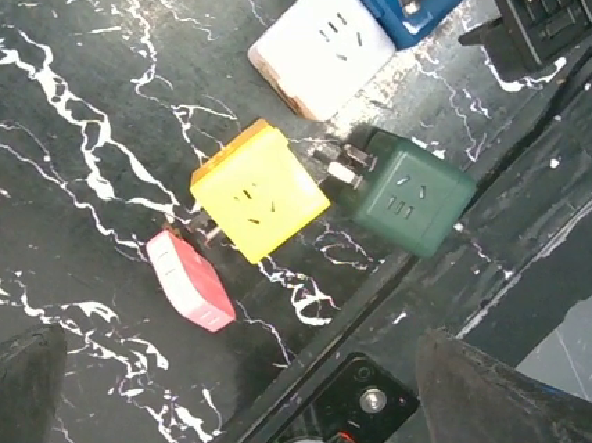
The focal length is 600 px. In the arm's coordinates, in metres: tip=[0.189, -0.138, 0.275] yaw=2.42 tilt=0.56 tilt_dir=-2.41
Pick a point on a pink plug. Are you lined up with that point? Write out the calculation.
Pink plug: at (186, 274)
Going straight down, the gripper lands at: (215, 187)
Error right in the picture ≈ -0.017 m
Error up in the picture ≈ -0.050 m
Picture right, in the arm's axes = (cos(yaw), sin(yaw)) = (cos(2.42), sin(2.42)) = (-0.751, 0.661)
Picture up, in the arm's axes = (-sin(yaw), cos(yaw)) = (-0.661, -0.751)
Move = error right × picture right + error up × picture up = -0.017 × (-0.751, 0.661) + (-0.050) × (-0.661, -0.751) = (0.046, 0.026) m
Goal = tip + move = (0.189, -0.138) + (0.046, 0.026) = (0.235, -0.112) m
Distance to move = √(0.046² + 0.026²) = 0.053 m
Lined up (within 0.02 m)? 0.053 ≥ 0.02, so no
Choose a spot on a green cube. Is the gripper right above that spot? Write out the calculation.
Green cube: at (411, 195)
Going straight down, the gripper lands at: (215, 187)
Error right in the picture ≈ 0.114 m
Error up in the picture ≈ -0.006 m
Picture right, in the arm's axes = (cos(yaw), sin(yaw)) = (cos(2.42), sin(2.42)) = (-0.751, 0.661)
Picture up, in the arm's axes = (-sin(yaw), cos(yaw)) = (-0.661, -0.751)
Move = error right × picture right + error up × picture up = 0.114 × (-0.751, 0.661) + (-0.006) × (-0.661, -0.751) = (-0.082, 0.080) m
Goal = tip + move = (0.189, -0.138) + (-0.082, 0.080) = (0.107, -0.058) m
Distance to move = √((-0.082)² + 0.080²) = 0.115 m
Lined up (within 0.02 m)? 0.115 ≥ 0.02, so no
